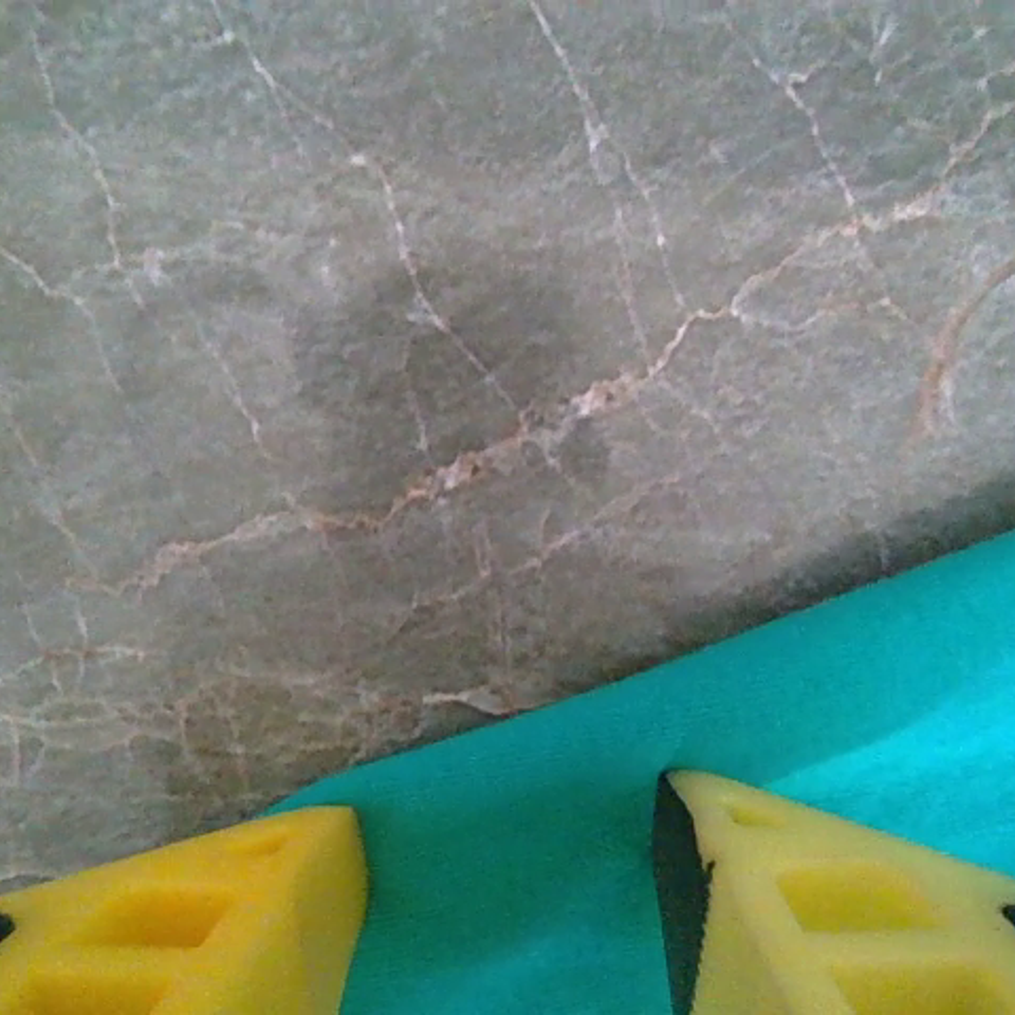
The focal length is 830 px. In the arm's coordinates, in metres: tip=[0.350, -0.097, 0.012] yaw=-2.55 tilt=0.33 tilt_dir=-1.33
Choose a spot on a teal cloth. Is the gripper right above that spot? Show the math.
Teal cloth: at (973, 707)
Going straight down, the gripper lands at: (501, 817)
Error right in the picture: about 0.053 m
Error up in the picture: about 0.011 m
Picture right, in the arm's axes = (cos(yaw), sin(yaw)) = (cos(-2.55), sin(-2.55)) = (-0.830, -0.558)
Picture up, in the arm's axes = (-sin(yaw), cos(yaw)) = (0.558, -0.830)
Move = error right * picture right + error up * picture up = 0.053 * (-0.830, -0.558) + 0.011 * (0.558, -0.830) = (-0.038, -0.039) m
Target = tip + move = (0.350, -0.097) + (-0.038, -0.039) = (0.312, -0.136) m
Distance to move = sqrt((-0.038)^2 + (-0.039)^2) = 0.054 m
Lined up (within 0.02 m)? 0.054 >= 0.02, so no
